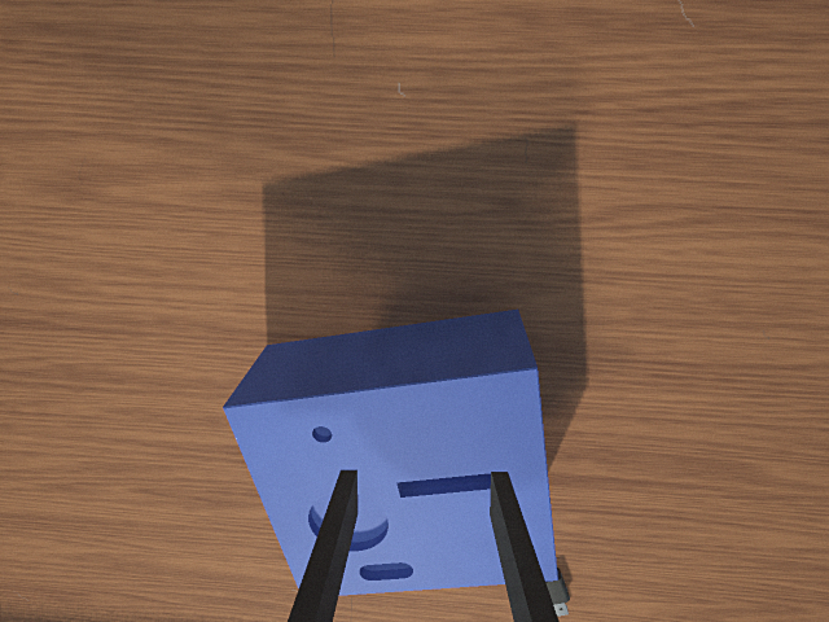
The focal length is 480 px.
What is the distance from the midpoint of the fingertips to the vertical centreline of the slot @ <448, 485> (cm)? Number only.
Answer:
4.1
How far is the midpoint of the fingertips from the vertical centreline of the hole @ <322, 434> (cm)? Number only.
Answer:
4.3
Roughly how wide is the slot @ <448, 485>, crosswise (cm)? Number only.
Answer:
0.8
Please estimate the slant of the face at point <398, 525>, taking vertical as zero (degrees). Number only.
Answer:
90
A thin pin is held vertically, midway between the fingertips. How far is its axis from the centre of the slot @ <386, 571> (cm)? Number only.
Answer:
9.1
